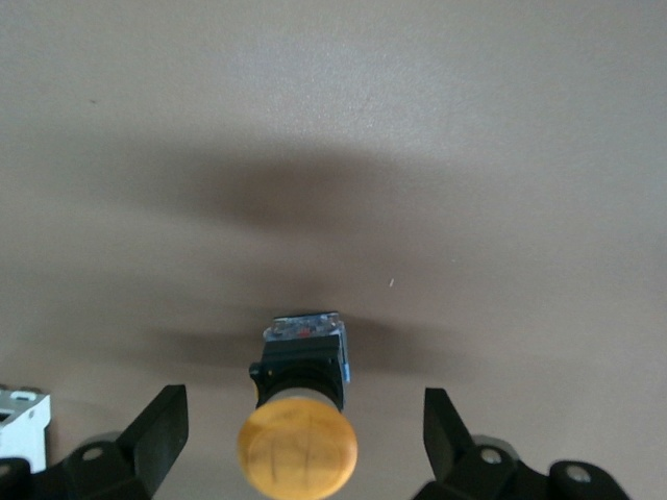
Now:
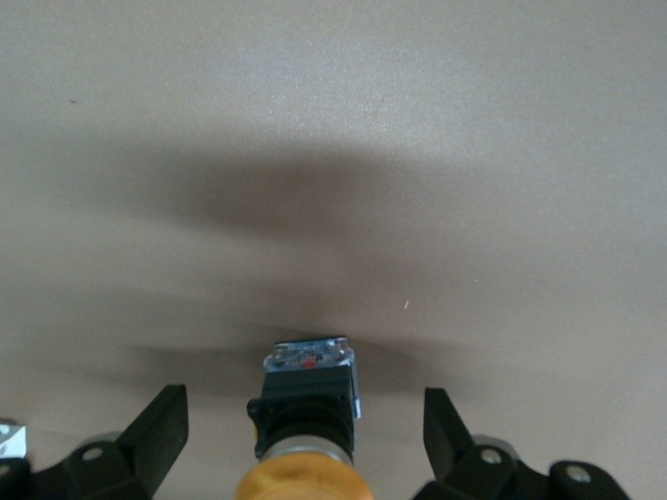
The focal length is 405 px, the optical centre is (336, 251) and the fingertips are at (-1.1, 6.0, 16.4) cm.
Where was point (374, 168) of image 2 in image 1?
[361, 159]
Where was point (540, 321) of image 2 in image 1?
[516, 302]
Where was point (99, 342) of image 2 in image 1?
[114, 322]
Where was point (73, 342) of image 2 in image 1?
[91, 321]
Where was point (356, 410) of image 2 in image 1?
[346, 374]
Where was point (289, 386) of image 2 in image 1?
[285, 352]
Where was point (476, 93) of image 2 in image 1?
[452, 92]
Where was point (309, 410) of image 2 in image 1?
[303, 369]
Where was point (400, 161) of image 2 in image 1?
[384, 154]
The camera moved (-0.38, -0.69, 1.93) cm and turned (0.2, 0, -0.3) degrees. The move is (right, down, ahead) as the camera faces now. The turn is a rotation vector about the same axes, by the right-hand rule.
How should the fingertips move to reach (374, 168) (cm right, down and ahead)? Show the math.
Same point in image 1: (361, 159)
Lens distortion: small
With the camera's turn undone = (361, 159) rotated by (-0.2, 0, 0.3) degrees = (361, 161)
Disparity in x = 361 - 374 = -13 px
Pixels from centre = 361 - 336 = 25 px
Depth = (focal length · move right - pixels from centre · move ahead) / disparity = (405 · (-0.38) - 25 · 1.93) / (-13) = (-153.9 - 48.25) / (-13) = -202.15 / (-13) = 15.6 cm
Right of the camera = (x - centre x) · depth / focal length = (374 - 336) · 15.6 / 405 = 1.5 cm
Down from the camera = (y - centre y) · depth / focal length = (168 - 251) · 15.6 / 405 = -3.2 cm
Offset = (right, down, depth) - fingertips = (1.5, -3.2, 15.6) - (-1.1, 6.0, 16.4) = (2.6, -9.2, -0.8) cm
Between the fingers? no
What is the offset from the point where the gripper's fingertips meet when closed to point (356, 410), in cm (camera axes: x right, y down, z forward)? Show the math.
Same point in image 1: (346, 374)
Lens distortion: small
With the camera's turn undone = (346, 374) rotated by (-0.2, 0, 0.3) degrees = (345, 376)
Disparity in y = 376 - 410 = -34 px
Pixels from centre = 376 - 251 = 125 px
Depth = (focal length · move down - pixels from centre · move ahead) / disparity = (405 · (-0.69) - 125 · 1.93) / (-34) = (-279.45 - 241.25) / (-34) = -520.7 / (-34) = 15.3 cm
Right of the camera = (x - centre x) · depth / focal length = (356 - 336) · 15.3 / 405 = 0.8 cm
Down from the camera = (y - centre y) · depth / focal length = (410 - 251) · 15.3 / 405 = 6.0 cm
Offset = (right, down, depth) - fingertips = (0.8, 6.0, 15.3) - (-1.1, 6.0, 16.4) = (1.9, 0.0, -1.1) cm
Between the fingers? yes
